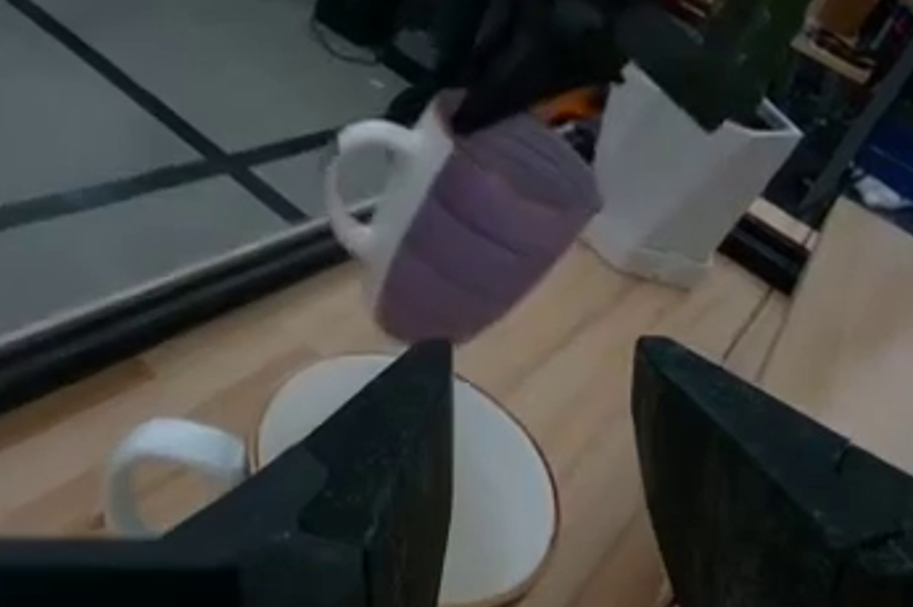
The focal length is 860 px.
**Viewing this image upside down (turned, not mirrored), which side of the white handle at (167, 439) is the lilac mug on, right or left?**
Left

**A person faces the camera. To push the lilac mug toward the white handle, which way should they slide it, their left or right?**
Right

